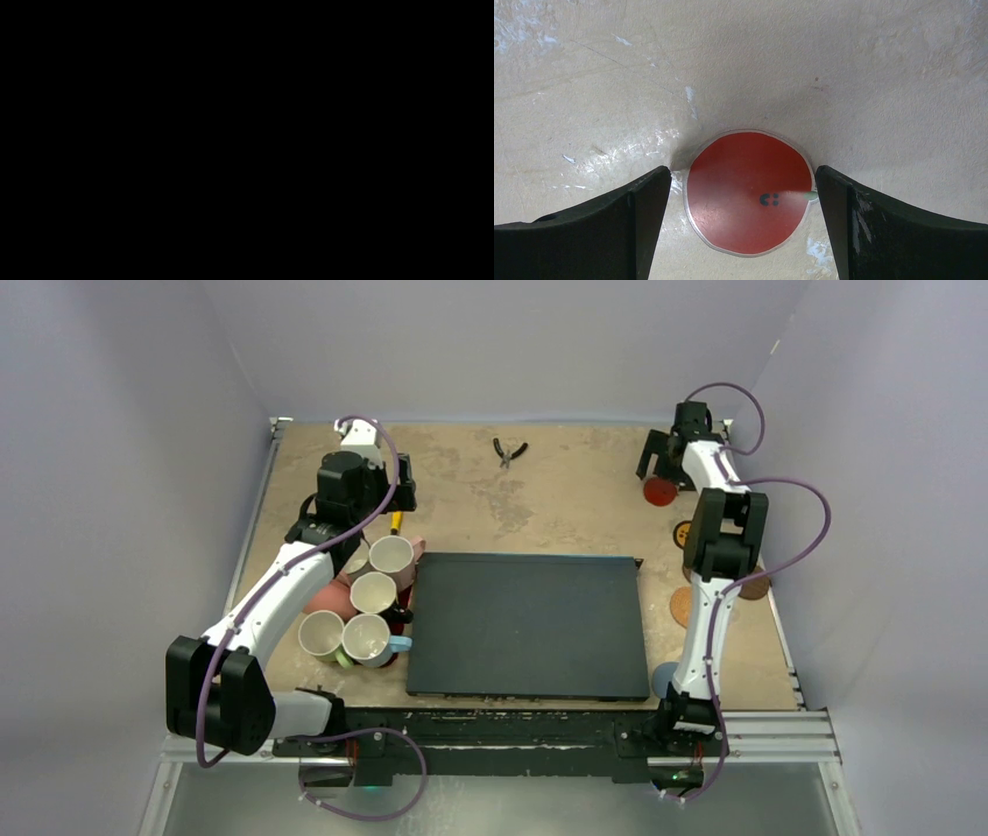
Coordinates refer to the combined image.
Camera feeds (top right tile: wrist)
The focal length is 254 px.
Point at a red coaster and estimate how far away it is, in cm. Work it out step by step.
Pixel: (748, 193)
Endpoints: (690, 170), (803, 215)
Span in the image = √((803 − 690)² + (215 − 170)²) = 122 px
Physical span ≈ 7.6 cm
Depth = focal length × physical span / span in the image = 254 × 7.6 / 122 = 15.8 cm
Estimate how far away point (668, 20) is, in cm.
13.1
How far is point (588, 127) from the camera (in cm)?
15.0
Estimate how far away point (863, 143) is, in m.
0.147
